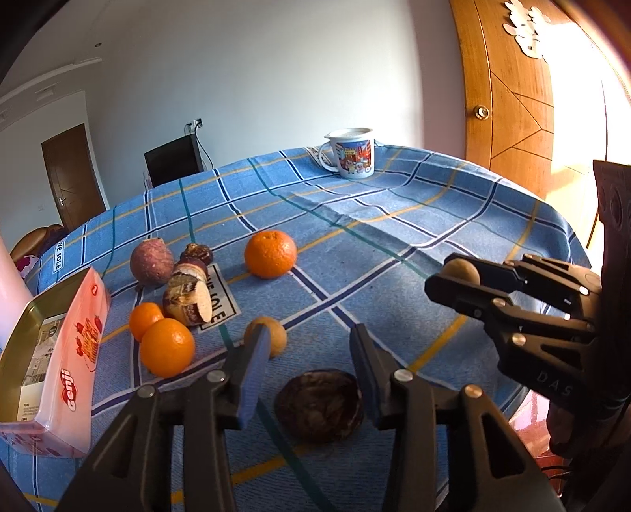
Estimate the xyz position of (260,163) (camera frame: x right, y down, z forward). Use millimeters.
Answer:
(-103, -227, 472)

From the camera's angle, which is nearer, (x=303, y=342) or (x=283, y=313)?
(x=303, y=342)

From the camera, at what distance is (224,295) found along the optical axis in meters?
0.197

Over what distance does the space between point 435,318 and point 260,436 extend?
133 millimetres

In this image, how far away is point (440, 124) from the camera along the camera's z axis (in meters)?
0.816

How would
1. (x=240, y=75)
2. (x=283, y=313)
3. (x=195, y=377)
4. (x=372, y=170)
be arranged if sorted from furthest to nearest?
1. (x=240, y=75)
2. (x=372, y=170)
3. (x=283, y=313)
4. (x=195, y=377)

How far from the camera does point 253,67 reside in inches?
40.25

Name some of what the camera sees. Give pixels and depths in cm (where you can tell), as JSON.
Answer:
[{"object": "tin", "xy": [59, 355]}, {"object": "dark fruit", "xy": [320, 406], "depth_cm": 9.0}]

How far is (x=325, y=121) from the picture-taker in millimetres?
1097

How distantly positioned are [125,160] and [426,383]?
3376mm

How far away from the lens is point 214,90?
1.203m

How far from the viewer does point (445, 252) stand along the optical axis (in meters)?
0.212

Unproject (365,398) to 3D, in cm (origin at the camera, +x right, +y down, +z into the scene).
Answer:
(2.2, 4.9, 8.0)

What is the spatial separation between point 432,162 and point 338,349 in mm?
406

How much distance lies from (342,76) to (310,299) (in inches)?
48.38

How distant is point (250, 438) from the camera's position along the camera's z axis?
0.323ft

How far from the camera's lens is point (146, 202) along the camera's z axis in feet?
1.251

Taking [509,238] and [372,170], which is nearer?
[509,238]
